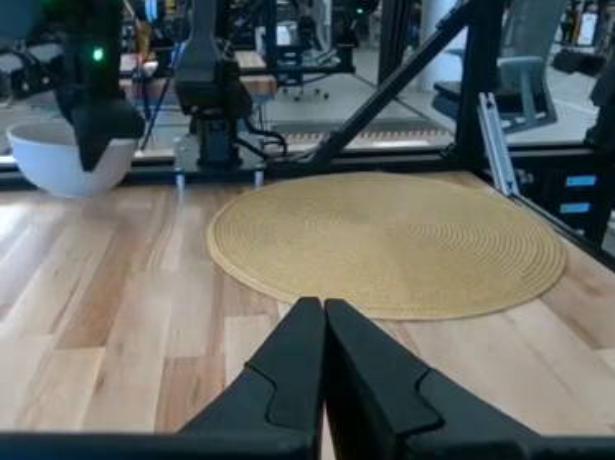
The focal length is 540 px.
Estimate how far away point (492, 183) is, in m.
0.743
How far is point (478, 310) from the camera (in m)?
0.442
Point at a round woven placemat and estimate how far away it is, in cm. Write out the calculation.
Position in the image: (414, 246)
Opposite edges: (209, 227), (563, 266)
Size in the image = √((563 - 209)² + (266 - 227)²) = 356 px
Real size ≈ 36.8 cm
Distance from the camera = focal length × real size / size in the image = 540 × 36.8 / 356 = 55.8 cm
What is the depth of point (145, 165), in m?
0.792
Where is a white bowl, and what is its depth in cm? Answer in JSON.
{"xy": [43, 147], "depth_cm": 59.5}
